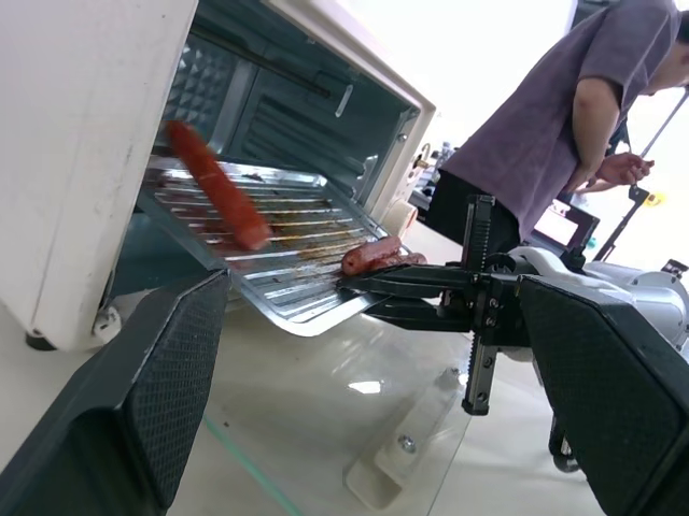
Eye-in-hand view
The range from the camera to the spot at pixel [384, 277] is 23.6 centimetres.
A straight line from the spot at pixel [83, 126] to the spot at pixel [384, 277] would be 15.5 centimetres long.
Along the camera's viewing axis, the spot at pixel [589, 27] is 92.6 centimetres out.
